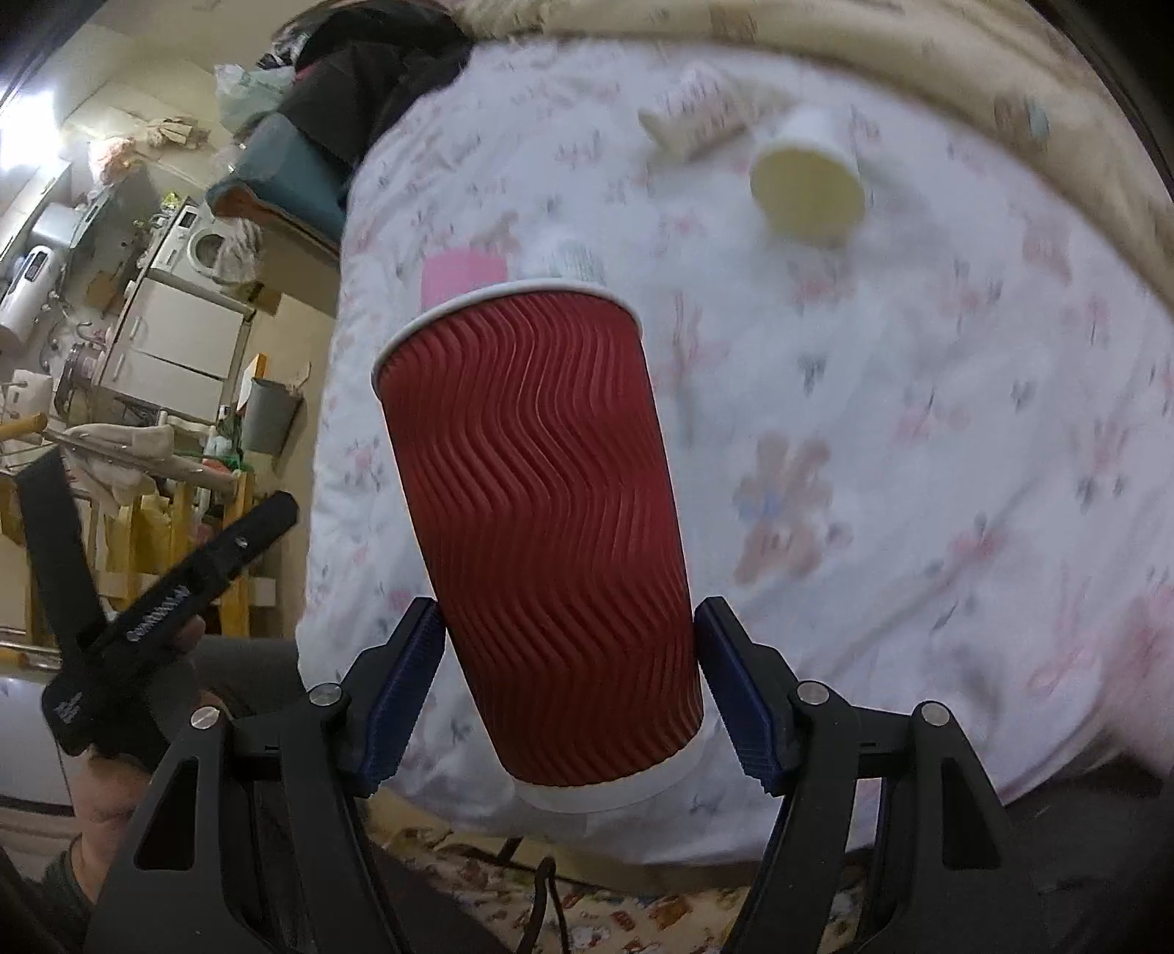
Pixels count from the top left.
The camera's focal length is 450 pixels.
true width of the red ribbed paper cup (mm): 60
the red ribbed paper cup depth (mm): 91
